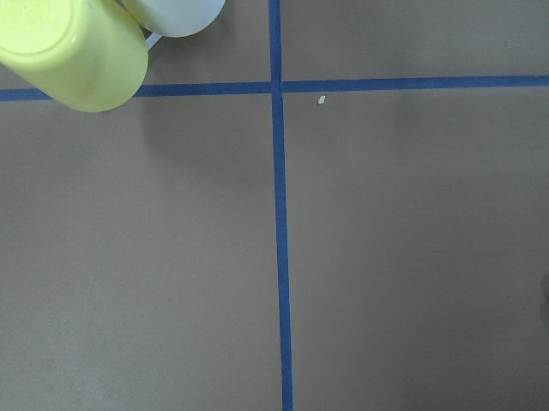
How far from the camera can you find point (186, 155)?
35.0cm

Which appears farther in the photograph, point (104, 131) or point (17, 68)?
point (104, 131)

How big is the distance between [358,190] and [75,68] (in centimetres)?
24.2

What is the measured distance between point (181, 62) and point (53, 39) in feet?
0.544

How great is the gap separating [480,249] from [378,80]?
182mm

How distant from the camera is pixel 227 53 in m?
0.343

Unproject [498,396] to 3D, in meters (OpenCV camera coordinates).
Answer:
(0.215, 0.182, 0.382)

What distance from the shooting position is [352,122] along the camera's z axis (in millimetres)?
353

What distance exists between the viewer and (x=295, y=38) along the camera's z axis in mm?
345

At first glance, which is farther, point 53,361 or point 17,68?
point 53,361

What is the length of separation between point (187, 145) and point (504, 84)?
11.33 inches

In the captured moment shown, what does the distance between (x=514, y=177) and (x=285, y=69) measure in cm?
23.0

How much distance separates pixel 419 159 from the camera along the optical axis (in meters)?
0.359

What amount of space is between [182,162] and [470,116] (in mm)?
260

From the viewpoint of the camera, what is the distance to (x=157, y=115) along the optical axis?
346 millimetres

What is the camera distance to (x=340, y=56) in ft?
1.141

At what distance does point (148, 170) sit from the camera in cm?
34.9

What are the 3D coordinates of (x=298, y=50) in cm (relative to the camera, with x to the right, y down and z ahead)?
(2.0, -13.7, 34.6)

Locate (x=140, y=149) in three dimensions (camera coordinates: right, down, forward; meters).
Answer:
(-0.117, -0.051, 0.347)

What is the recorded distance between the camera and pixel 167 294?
36.0 cm

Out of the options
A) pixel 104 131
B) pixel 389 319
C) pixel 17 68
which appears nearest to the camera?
pixel 17 68

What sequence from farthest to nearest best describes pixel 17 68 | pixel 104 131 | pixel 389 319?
pixel 389 319, pixel 104 131, pixel 17 68

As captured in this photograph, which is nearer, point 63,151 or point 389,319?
point 63,151
